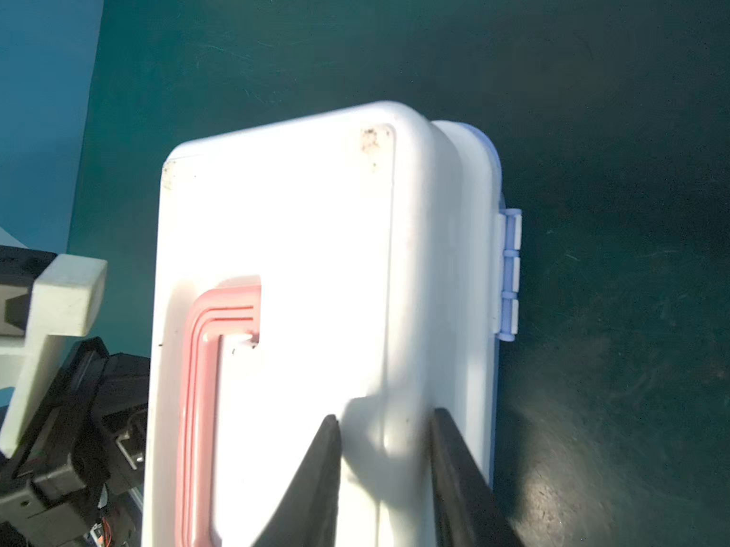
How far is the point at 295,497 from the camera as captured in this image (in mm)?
67

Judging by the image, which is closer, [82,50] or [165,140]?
[165,140]

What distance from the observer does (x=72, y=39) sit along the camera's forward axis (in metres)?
0.47

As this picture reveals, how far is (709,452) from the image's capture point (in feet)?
0.48

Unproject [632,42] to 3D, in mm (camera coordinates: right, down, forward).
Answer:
(138, -112, 154)

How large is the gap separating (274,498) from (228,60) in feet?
1.18

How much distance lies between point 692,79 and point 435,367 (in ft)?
0.60

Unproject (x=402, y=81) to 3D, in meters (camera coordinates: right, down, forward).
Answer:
(0.027, -0.129, 0.220)

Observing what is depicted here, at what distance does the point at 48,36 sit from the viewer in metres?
0.46

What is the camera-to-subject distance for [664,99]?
0.486 ft

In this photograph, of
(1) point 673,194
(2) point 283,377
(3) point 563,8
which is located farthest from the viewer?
(3) point 563,8

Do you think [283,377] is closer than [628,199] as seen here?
Yes

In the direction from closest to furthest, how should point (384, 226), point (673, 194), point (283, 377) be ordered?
point (384, 226), point (283, 377), point (673, 194)

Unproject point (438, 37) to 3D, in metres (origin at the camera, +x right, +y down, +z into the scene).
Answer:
(0.050, -0.149, 0.206)

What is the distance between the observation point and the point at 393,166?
8.7 cm

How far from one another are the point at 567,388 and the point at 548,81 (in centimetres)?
16.1

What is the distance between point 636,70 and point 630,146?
36mm

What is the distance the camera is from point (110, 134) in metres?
0.46

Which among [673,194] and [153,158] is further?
[153,158]

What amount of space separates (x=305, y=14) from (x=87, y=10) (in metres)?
0.45

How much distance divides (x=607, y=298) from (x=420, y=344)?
0.443 feet

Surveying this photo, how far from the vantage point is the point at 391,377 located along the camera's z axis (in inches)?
3.45

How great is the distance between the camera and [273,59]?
0.28 m
